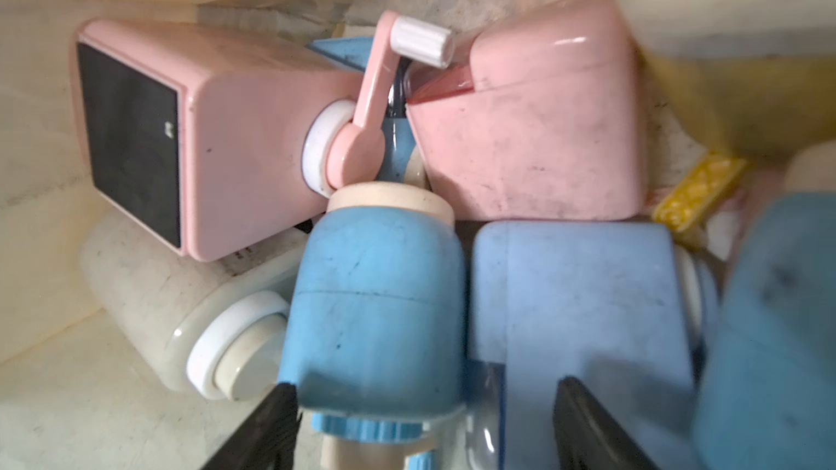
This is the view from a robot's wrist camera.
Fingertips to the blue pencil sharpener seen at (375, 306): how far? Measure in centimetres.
~2.9 centimeters

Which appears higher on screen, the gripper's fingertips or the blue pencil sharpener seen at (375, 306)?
the blue pencil sharpener seen at (375, 306)

